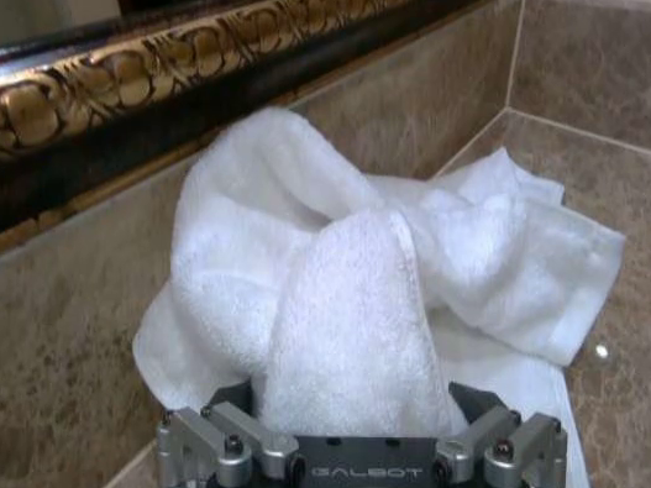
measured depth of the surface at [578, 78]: 494 mm
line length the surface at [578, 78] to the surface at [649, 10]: 80 mm
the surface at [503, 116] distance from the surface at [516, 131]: 35 mm
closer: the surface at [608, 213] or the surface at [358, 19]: the surface at [358, 19]
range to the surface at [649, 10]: 435 mm
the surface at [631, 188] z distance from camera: 418 mm
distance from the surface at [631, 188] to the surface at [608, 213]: 59 mm
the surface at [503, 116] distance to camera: 539 mm
